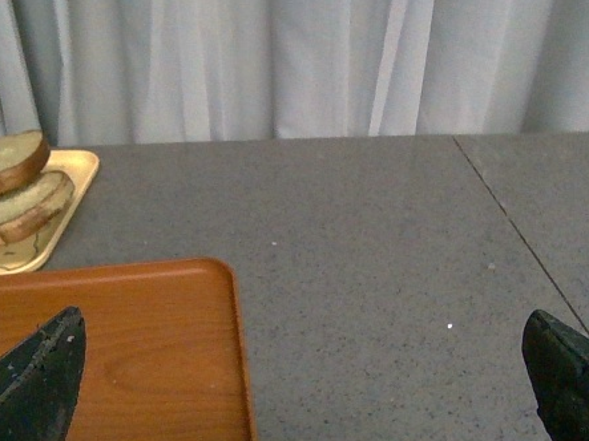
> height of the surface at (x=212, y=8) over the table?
about 0.168 meters
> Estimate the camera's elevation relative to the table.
about 0.315 meters
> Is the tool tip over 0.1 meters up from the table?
yep
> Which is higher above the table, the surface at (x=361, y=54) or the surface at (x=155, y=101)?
the surface at (x=361, y=54)
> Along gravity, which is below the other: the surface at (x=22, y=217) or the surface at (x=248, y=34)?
the surface at (x=22, y=217)
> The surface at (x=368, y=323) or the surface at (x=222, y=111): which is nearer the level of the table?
the surface at (x=368, y=323)
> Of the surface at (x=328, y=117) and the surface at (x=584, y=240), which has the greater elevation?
the surface at (x=328, y=117)
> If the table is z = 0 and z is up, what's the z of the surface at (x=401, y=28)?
about 0.150 meters
